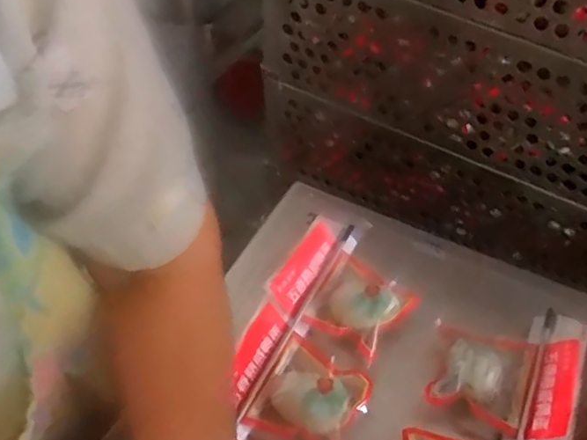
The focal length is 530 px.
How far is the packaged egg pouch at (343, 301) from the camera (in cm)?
47.3
